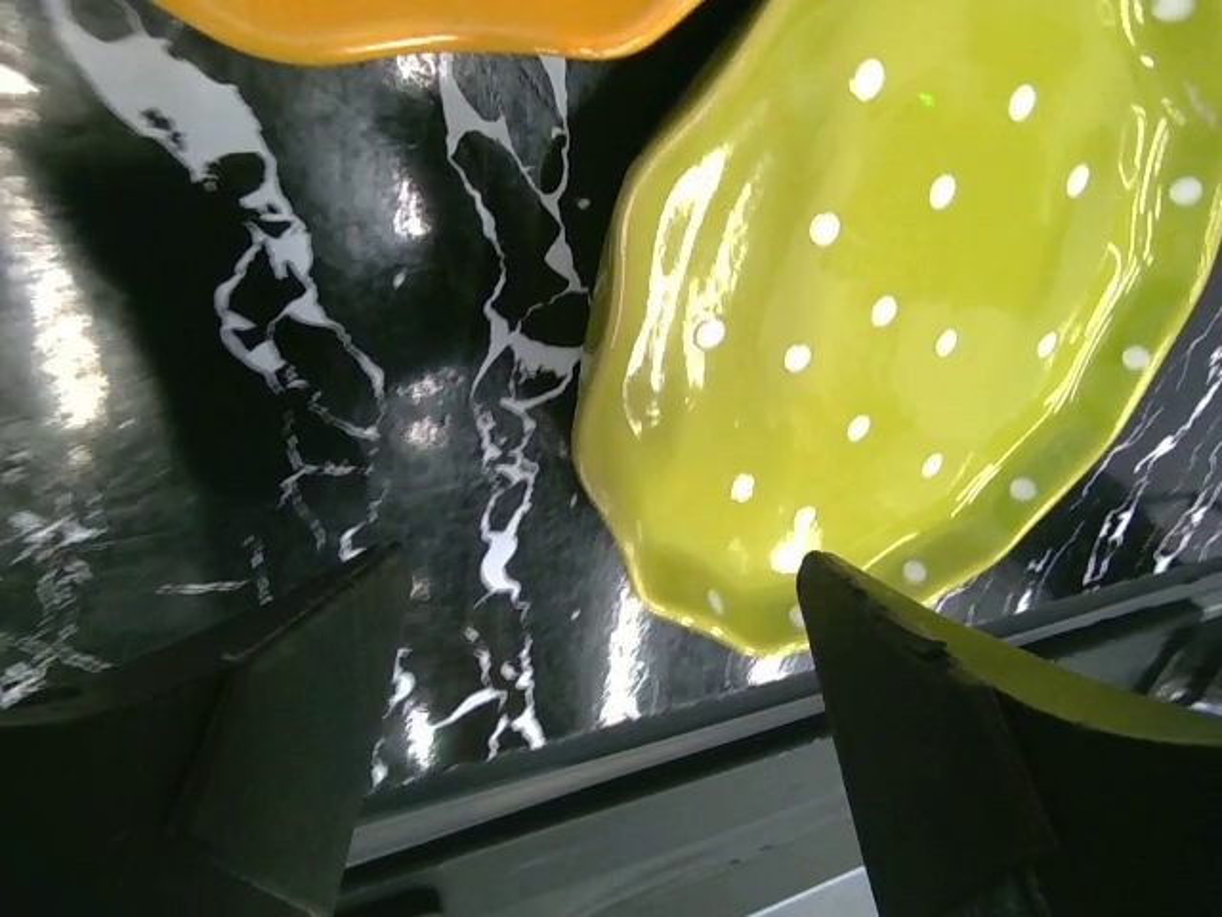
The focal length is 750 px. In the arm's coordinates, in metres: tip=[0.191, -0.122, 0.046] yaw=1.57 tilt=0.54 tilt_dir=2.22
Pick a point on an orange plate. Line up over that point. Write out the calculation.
Orange plate: at (281, 29)
Where the gripper would land: (538, 470)
Gap right in the picture ≈ -0.041 m
Gap up in the picture ≈ 0.092 m
Picture right, in the arm's axes = (cos(yaw), sin(yaw)) = (cos(1.57), sin(1.57)) = (0.001, 1.000)
Picture up, in the arm's axes = (-sin(yaw), cos(yaw)) = (-1.000, 0.001)
Move = gap right * picture right + gap up * picture up = -0.041 * (0.001, 1.000) + 0.092 * (-1.000, 0.001) = (-0.092, -0.041) m
Target = tip + move = (0.191, -0.122) + (-0.092, -0.041) = (0.099, -0.163) m
Length of the move = sqrt((-0.092)^2 + (-0.041)^2) = 0.101 m
Lined up already (within 0.02 m)? 0.101 >= 0.02, so no
